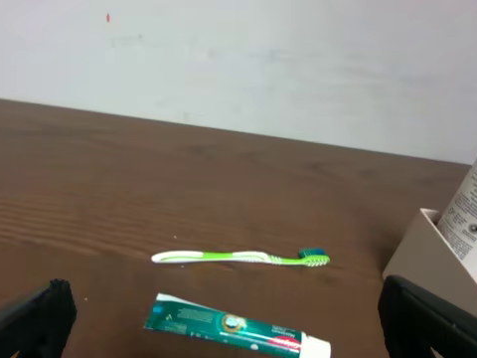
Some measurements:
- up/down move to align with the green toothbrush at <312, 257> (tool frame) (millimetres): down 157
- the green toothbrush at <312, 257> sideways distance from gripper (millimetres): right 101
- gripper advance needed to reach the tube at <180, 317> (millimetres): 114
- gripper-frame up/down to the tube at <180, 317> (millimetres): down 142
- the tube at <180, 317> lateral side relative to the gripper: left
